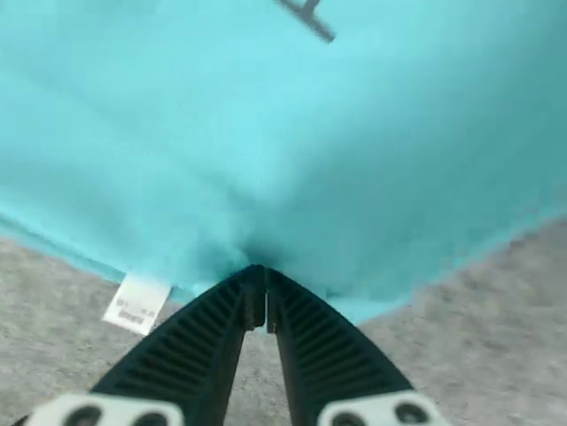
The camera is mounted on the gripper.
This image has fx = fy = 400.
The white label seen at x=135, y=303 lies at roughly 6.7 in from the camera.
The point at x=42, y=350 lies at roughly 7.4 in from the camera.
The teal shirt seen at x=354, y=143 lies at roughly 4.8 in from the camera.
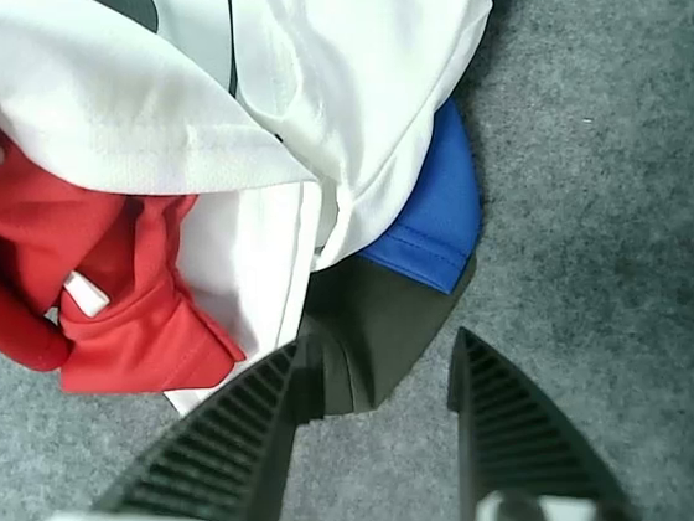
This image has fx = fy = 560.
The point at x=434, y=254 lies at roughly 9.0 in from the camera.
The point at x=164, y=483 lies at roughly 3.4 in from the camera.
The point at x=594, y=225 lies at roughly 9.0 in from the camera.
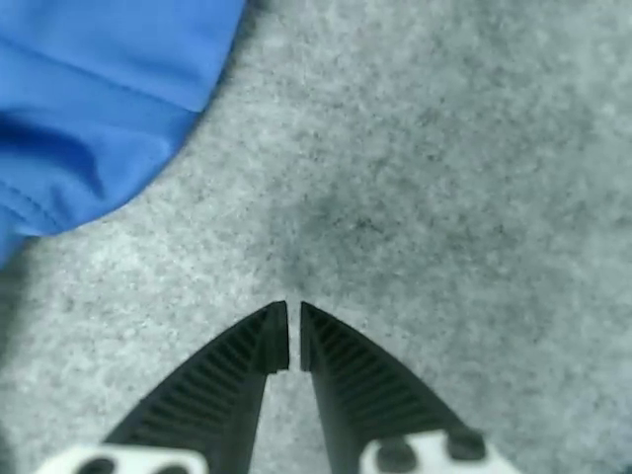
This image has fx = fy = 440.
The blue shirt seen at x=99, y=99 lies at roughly 3.9 in from the camera.
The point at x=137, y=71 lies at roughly 3.8 in from the camera.
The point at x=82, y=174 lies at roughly 4.4 in from the camera.
